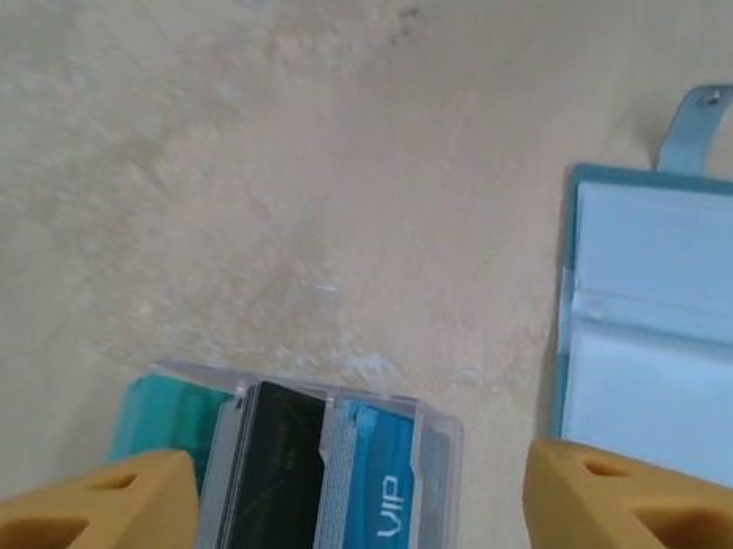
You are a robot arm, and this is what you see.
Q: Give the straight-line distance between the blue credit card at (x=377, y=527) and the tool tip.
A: The fingertips are 13.8 centimetres from the blue credit card at (x=377, y=527).
